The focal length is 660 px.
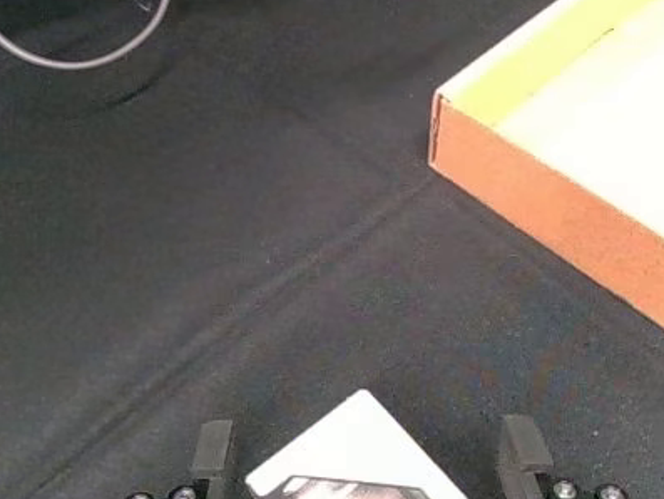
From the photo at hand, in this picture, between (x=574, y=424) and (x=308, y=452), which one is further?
(x=574, y=424)

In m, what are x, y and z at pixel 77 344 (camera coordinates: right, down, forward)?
(-0.089, 0.033, 0.230)

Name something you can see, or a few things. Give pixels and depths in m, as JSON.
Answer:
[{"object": "silver angle iron", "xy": [357, 476], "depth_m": 0.167}]

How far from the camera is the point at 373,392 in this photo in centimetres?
21.8

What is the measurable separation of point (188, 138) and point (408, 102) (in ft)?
0.327

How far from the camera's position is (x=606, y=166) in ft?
0.881

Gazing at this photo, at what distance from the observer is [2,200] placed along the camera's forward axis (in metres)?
0.267

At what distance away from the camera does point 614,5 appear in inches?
11.94

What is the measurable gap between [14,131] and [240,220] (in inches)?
4.65

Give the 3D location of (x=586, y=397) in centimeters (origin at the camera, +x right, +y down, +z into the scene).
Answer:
(8.1, 4.7, 21.5)

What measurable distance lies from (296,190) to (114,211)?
0.242ft

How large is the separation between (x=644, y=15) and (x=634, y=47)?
0.092 feet

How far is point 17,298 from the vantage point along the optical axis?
0.789 ft

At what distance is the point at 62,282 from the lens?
0.244m

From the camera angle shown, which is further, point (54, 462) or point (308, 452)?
point (54, 462)

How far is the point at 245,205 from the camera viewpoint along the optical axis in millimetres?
263

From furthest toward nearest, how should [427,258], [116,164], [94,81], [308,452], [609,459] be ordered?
[94,81]
[116,164]
[427,258]
[609,459]
[308,452]

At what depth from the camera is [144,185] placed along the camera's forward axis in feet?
0.886
